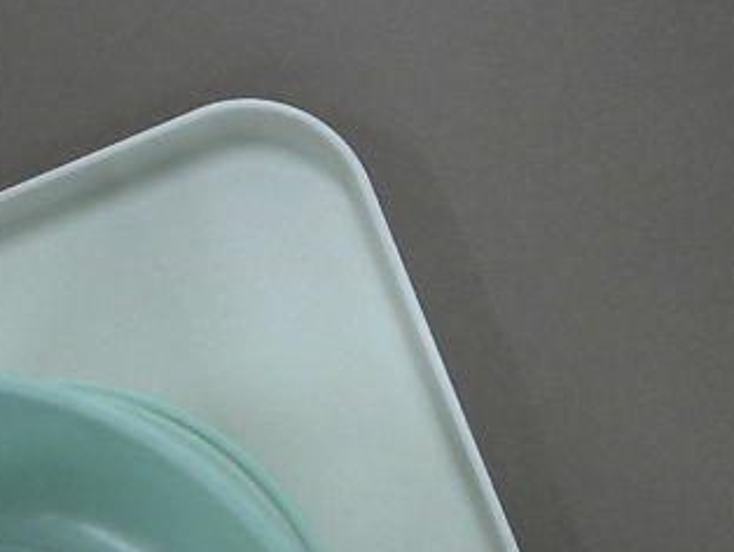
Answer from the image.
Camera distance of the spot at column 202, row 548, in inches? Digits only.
8.9
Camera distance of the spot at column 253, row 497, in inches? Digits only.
10.3
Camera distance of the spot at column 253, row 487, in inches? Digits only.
10.9
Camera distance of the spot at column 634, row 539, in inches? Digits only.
11.2
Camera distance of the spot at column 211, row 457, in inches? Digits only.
9.8
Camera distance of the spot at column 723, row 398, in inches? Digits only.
11.2
